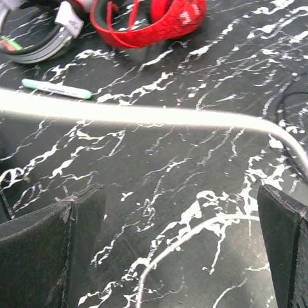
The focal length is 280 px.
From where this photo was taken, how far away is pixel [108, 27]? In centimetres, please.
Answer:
43.3 cm.
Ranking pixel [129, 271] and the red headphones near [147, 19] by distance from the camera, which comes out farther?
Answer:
The red headphones near [147, 19].
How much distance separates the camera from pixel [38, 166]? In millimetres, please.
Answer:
404 mm.
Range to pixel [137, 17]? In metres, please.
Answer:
0.418 m.
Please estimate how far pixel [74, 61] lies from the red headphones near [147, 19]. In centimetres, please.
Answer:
14.3 cm.
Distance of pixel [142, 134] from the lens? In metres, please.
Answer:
0.382 m.
